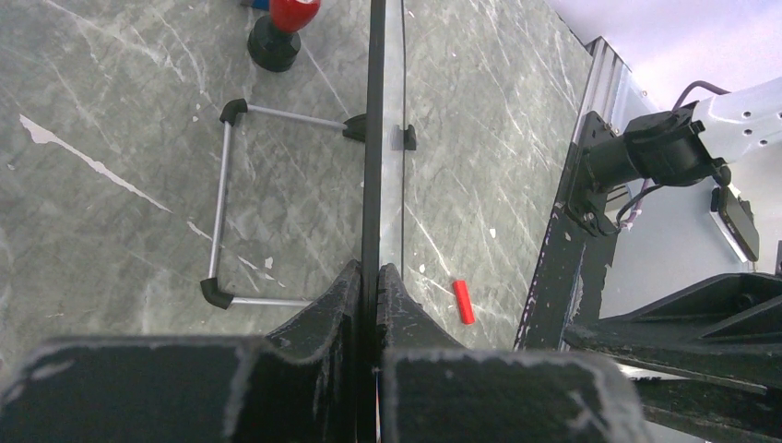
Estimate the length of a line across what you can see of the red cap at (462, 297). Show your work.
Real size ≈ 4.1 cm
Edges: (458, 281), (469, 323)
Apparent size = √((469 − 458)² + (323 − 281)²) = 43 px
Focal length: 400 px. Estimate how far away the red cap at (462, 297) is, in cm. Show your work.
Depth = focal length × real size / apparent size = 400 × 4.1 / 43 = 38.1 cm
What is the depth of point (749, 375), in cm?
11.3
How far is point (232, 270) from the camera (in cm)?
28.4
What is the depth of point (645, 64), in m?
0.696
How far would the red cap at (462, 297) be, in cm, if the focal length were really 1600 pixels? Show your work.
Depth = focal length × real size / apparent size = 1600 × 4.1 / 43 = 152.6 cm
